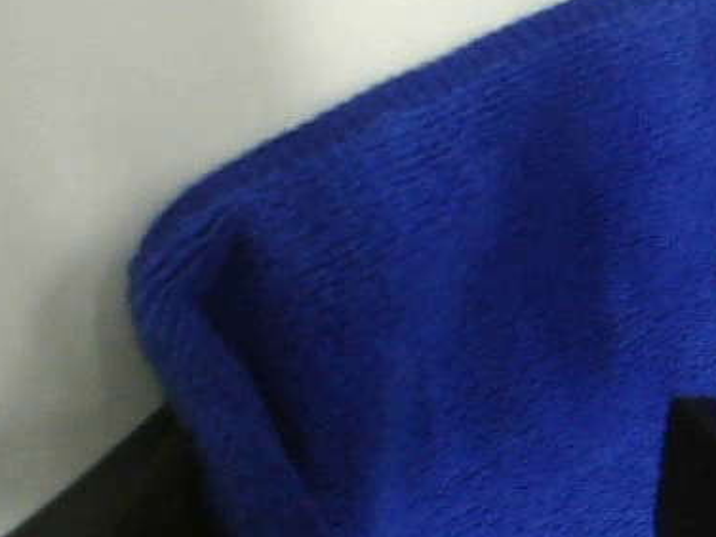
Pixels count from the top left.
1. Pixel 181,330 and pixel 494,484: which is further from the camera?
Pixel 494,484
2. Check whether the distance from the camera to pixel 298,349 is below 1.9 inches. Write 1 for yes and 0 for no.
0
3. Pixel 494,484 and pixel 223,29: distance? In inches, please.
2.8 inches
4. Looking at this photo, what's the depth of pixel 621,416? In inches, please.
5.5 inches
